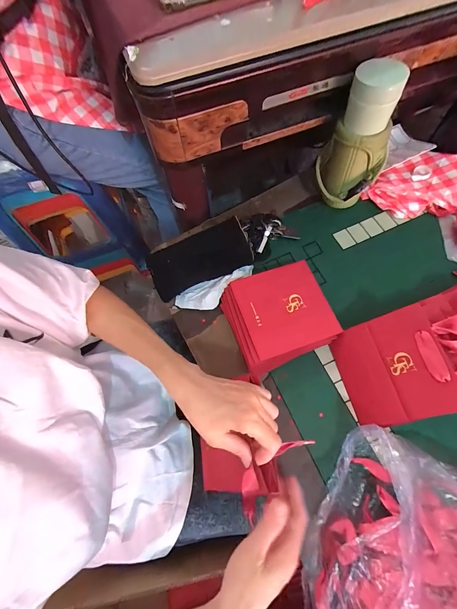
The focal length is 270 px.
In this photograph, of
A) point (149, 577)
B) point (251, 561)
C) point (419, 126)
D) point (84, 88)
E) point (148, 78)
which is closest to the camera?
point (251, 561)

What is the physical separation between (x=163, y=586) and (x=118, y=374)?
1.067ft

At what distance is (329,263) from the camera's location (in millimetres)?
517

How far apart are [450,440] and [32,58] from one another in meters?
0.892

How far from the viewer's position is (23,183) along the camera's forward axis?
63.1 cm

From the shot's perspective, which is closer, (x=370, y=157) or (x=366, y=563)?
(x=366, y=563)

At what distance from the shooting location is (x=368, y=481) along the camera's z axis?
0.379 metres

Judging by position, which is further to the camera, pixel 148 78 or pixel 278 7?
pixel 278 7

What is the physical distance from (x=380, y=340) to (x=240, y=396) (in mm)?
229

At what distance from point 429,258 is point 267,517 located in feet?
1.637

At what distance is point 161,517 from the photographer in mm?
434

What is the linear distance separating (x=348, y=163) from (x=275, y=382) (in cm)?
38.3

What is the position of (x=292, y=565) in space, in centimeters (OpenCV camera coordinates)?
(6.7, 27.1, 28.3)

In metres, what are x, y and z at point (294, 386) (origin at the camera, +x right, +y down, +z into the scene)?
(0.104, 0.129, 0.432)

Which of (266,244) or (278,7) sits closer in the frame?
(278,7)

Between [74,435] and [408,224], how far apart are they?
2.126 feet

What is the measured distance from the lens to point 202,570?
1.391ft

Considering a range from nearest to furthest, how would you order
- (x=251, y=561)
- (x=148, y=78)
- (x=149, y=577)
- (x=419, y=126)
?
(x=251, y=561) → (x=148, y=78) → (x=149, y=577) → (x=419, y=126)

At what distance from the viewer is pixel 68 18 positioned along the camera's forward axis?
49.8 centimetres

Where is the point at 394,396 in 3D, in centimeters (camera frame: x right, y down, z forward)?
(22.5, 12.5, 37.2)

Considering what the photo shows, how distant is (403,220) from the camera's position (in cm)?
53.1

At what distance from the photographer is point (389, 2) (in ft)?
1.130

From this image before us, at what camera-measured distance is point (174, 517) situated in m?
0.435
